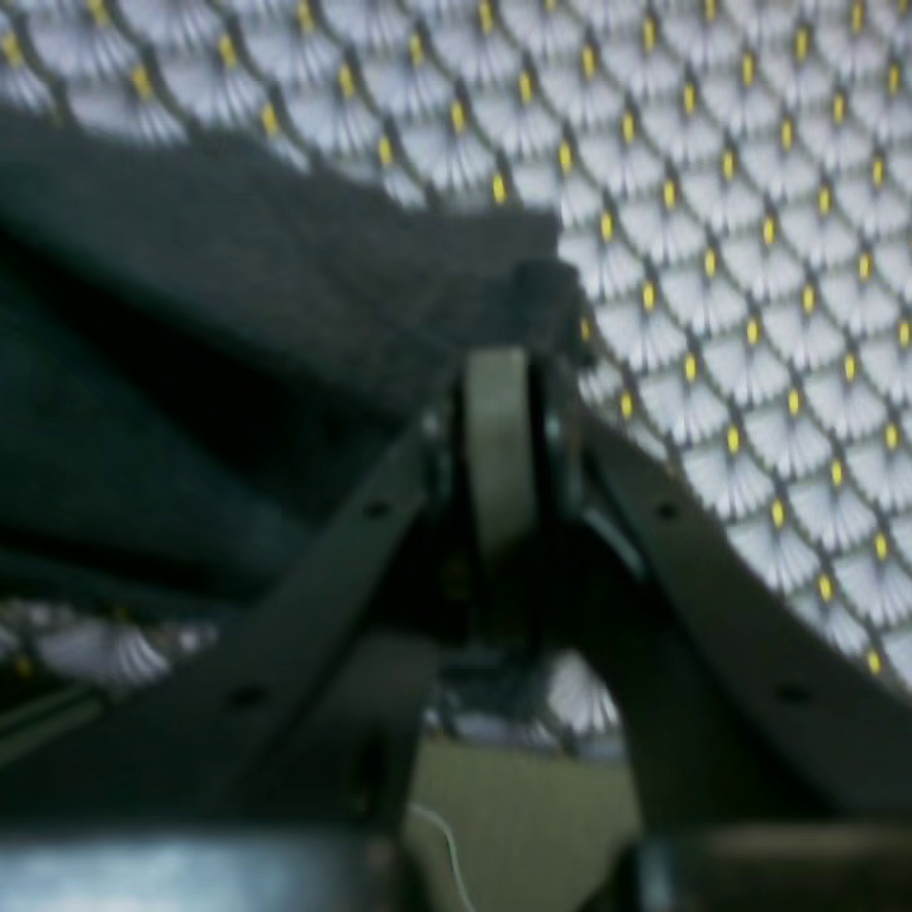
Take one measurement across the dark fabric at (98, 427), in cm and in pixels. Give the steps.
Actual size ≈ 13.2 cm
Opposite edges: (63, 597), (156, 152)
Size in pixels = √((156 - 63)² + (597 - 152)²) = 455 px
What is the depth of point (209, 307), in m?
0.178
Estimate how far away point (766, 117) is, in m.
0.255
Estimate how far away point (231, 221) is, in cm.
19.7
